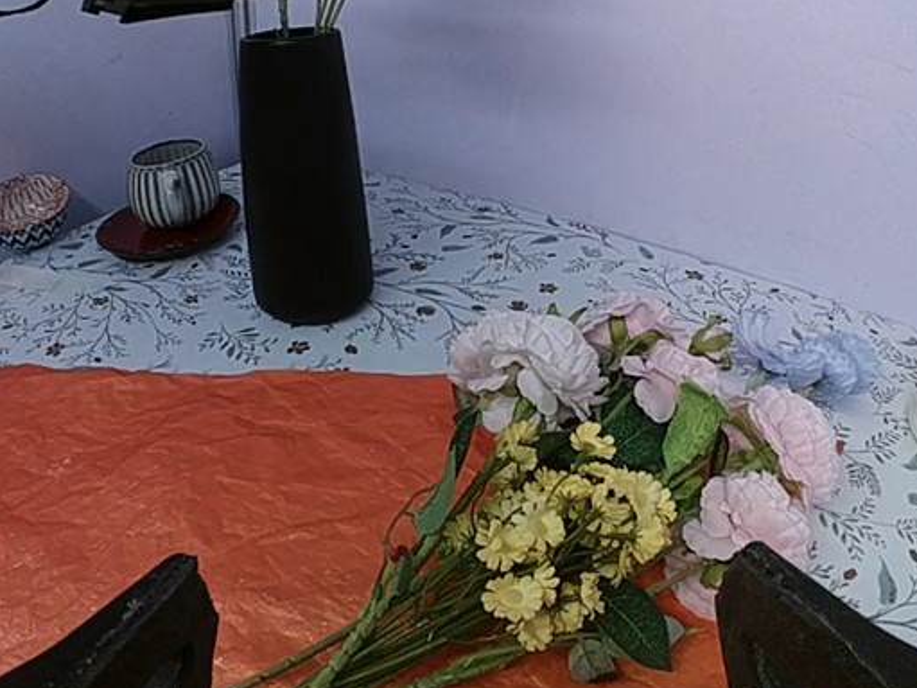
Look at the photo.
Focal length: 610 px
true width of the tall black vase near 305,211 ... 85 millimetres
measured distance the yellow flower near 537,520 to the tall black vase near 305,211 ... 273 millimetres
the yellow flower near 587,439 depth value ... 253 millimetres
